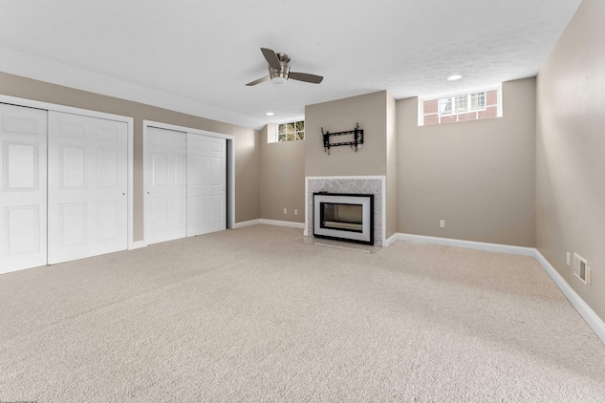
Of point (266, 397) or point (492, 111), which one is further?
point (492, 111)

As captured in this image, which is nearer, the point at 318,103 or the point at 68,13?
the point at 68,13

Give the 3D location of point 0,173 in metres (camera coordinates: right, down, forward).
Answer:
(-3.43, -0.32, 3.08)

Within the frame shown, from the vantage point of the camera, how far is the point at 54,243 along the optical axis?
11.6 feet

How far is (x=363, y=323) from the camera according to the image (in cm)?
203

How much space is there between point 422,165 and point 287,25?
3.24 meters

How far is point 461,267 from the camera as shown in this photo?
3.34 metres

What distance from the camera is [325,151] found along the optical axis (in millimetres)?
4960

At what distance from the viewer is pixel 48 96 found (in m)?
3.40

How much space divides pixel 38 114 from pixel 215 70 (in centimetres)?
223

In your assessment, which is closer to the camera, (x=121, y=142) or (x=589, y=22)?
(x=589, y=22)

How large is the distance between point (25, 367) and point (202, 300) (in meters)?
1.11

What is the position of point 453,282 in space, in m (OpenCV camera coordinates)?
(1.59, 0.85, 2.86)

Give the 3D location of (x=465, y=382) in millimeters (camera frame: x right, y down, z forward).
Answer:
(853, 944, 1423)

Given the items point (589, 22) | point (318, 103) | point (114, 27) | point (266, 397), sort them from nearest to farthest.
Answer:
point (266, 397)
point (589, 22)
point (114, 27)
point (318, 103)

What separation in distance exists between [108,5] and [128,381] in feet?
8.98

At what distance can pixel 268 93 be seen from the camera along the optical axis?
174 inches

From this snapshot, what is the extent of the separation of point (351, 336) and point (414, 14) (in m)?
2.67

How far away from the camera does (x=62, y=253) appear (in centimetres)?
360

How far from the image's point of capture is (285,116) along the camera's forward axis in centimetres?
603

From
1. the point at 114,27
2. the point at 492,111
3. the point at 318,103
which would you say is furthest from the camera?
the point at 318,103

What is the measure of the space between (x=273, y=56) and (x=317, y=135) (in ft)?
7.71

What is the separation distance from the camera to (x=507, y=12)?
2.32m
